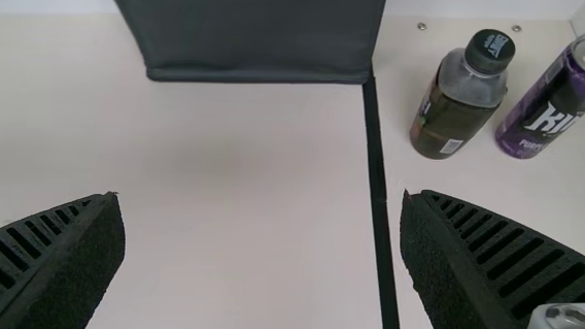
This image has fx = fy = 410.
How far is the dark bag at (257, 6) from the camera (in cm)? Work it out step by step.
Actual span ≈ 28.6 cm
Opposite edges: (119, 6), (383, 6)
Span in pixels = 383 − 119 = 264 px
Distance = focal length × actual span ÷ span in pixels = 410 × 28.6 ÷ 264 = 44.4 cm
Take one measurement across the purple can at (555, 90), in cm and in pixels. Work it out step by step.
Actual span ≈ 5.5 cm
Opposite edges: (543, 76), (579, 117)
Span in pixels = √((579 − 543)² + (117 − 76)²) = 55 px
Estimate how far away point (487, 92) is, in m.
0.379
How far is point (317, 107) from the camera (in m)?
0.524
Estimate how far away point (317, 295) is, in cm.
42.2
